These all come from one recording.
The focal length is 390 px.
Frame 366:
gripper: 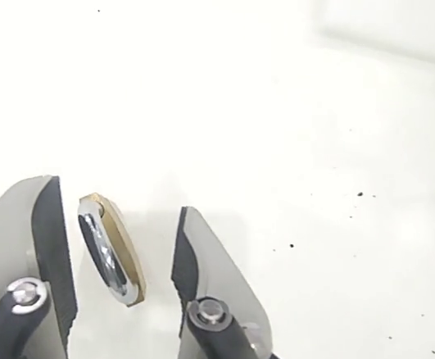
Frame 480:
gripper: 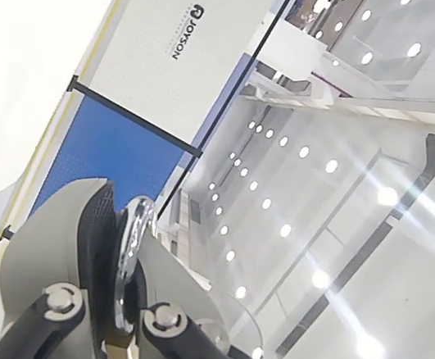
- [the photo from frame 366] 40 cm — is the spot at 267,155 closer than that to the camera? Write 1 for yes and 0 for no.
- 1
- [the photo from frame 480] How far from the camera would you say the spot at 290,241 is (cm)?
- 1047.1 cm
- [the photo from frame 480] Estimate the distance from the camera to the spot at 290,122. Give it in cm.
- 1193.4 cm
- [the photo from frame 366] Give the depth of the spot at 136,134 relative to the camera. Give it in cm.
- 17.8 cm
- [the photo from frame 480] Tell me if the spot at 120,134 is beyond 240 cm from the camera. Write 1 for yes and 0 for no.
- 1
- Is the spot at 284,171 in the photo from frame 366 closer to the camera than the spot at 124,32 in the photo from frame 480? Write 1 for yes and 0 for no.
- 1
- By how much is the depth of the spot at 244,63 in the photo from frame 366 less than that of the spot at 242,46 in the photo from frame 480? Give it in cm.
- 283.4 cm
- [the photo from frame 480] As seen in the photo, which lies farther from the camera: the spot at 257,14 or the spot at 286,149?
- The spot at 286,149
